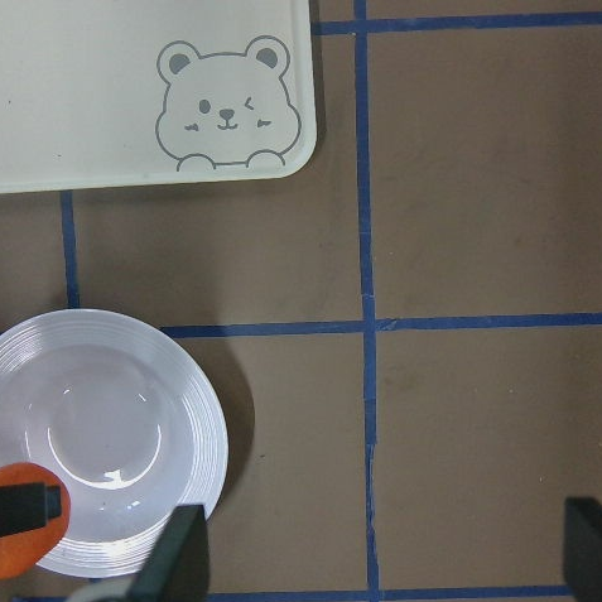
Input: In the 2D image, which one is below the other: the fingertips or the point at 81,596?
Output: The point at 81,596
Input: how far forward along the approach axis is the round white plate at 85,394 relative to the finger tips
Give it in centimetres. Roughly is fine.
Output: 33 cm
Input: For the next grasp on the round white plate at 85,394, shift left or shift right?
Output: Left
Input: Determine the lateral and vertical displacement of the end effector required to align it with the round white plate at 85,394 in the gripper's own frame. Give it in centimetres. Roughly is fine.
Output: 23 cm to the left, 6 cm down
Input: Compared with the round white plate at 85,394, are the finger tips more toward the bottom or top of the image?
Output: Bottom
